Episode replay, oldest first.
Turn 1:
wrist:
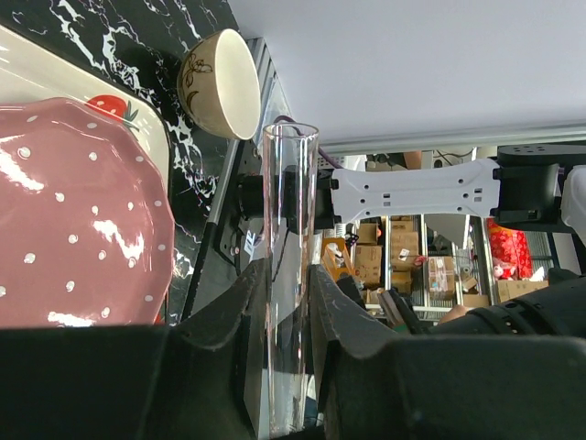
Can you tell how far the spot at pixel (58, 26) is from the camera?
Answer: 25.7 cm
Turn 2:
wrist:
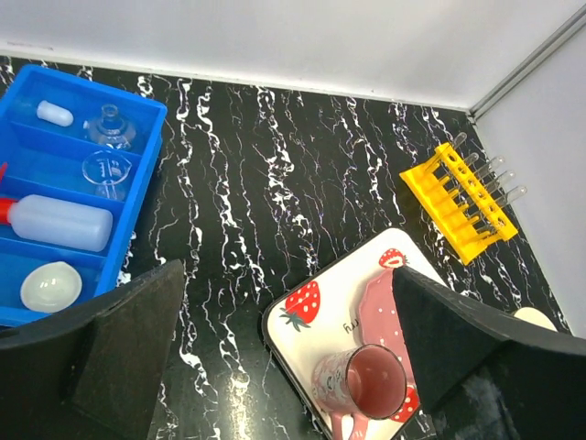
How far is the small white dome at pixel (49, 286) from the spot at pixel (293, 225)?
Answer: 37.1 cm
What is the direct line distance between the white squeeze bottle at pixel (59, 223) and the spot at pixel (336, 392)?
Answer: 41.5 cm
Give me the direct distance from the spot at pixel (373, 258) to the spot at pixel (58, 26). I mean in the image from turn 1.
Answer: 355.5 cm
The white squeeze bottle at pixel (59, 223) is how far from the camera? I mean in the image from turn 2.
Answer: 45.6 cm
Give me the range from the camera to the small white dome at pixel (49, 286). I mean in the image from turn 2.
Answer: 44.2 cm
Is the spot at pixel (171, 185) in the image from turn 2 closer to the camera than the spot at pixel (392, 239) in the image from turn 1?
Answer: yes
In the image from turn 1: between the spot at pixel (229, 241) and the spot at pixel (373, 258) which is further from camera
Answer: the spot at pixel (373, 258)
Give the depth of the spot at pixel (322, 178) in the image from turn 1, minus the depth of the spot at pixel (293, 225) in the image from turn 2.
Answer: -18.4 cm
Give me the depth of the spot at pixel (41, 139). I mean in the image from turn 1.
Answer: 22.8 cm
